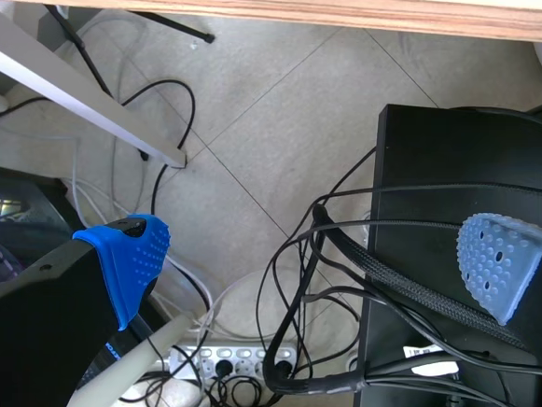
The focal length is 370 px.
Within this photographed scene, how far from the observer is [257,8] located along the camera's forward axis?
0.395 feet

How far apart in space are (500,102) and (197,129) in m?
0.681

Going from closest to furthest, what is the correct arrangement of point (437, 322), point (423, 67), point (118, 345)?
point (437, 322) → point (118, 345) → point (423, 67)

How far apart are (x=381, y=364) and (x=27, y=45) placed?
418 mm

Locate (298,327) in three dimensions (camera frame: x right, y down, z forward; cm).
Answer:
(5.8, 26.4, 77.3)

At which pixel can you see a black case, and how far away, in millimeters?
(468, 198), 320 millimeters

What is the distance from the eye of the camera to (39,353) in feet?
0.225

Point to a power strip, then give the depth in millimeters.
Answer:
[246,368], 782 millimeters

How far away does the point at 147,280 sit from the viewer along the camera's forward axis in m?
0.103

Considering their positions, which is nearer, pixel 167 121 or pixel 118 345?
pixel 118 345

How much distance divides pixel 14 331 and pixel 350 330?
31.33 inches

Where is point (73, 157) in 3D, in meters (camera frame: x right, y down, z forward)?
(-0.449, -0.105, 0.849)

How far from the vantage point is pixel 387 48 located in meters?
0.823

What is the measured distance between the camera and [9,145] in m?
0.863

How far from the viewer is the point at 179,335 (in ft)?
2.368

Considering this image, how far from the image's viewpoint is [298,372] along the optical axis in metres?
0.782

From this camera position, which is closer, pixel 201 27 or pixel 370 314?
pixel 370 314

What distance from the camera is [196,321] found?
2.625 ft

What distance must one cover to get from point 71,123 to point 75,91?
52.1 centimetres
